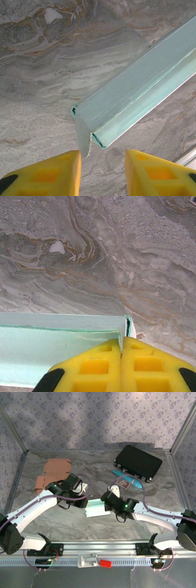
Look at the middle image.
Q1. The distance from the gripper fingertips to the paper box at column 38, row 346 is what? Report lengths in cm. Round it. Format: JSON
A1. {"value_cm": 5}

